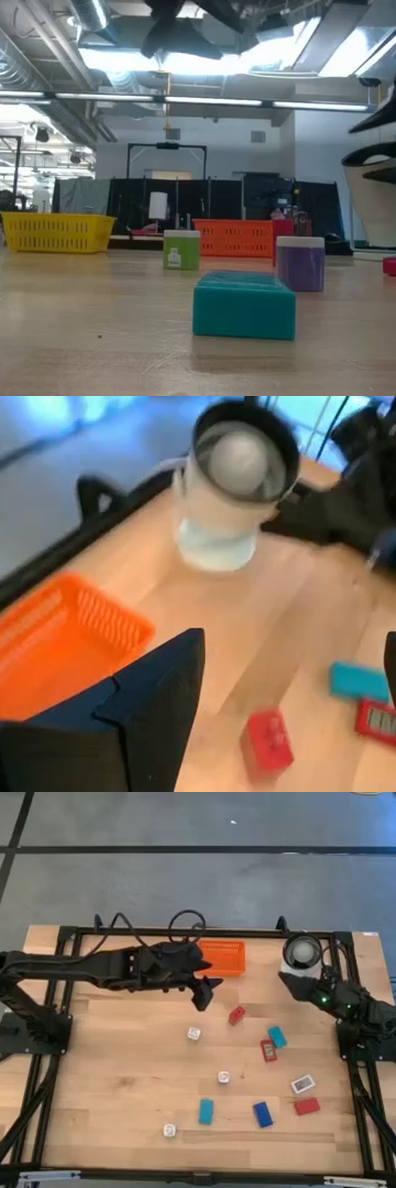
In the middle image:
Before approaching the orange tray located at [26, 647], how far must I move horizontally and vertically to be lined up? Answer: 8.8 in to the left and 5.0 in down.
Please find the distance between the container located at [231, 491] and the gripper's fingertips. Answer: 11.9 in.
Measure how far the red block located at [268, 738] sits above or below the gripper's centerline in the wrist view. Answer: About 6.8 in down.
Tell me the along-axis distance from the gripper's tips to the orange tray located at [26, 647]. Answer: Roughly 8.6 in ahead of the tips.
Along the approach axis, how far is the red block located at [268, 738] ahead of the jaws? Answer: Around 6.1 in to go.
